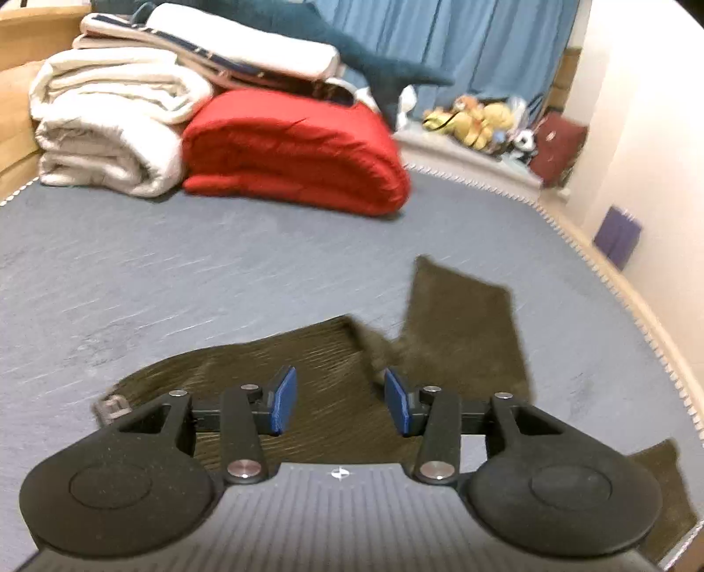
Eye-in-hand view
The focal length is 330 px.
How much greater is the camera distance to the point at x=307, y=329 than to the point at x=405, y=452? (in meters)

0.124 metres.

From the camera, how far is the point at x=121, y=289? (in meters)

0.467 metres.

what's the real distance the point at x=405, y=452 to the point at x=526, y=294
(in meters)

0.554 metres.

In terms of distance to the camera, which is greater: the point at x=559, y=416 or the point at x=214, y=135?

The point at x=214, y=135.

How far into the scene is the point at x=560, y=80, counting from the camera? (in meters)

1.410 metres.

Estimate the distance from the camera to the point at x=526, y=294. (in meters)

0.720 metres.

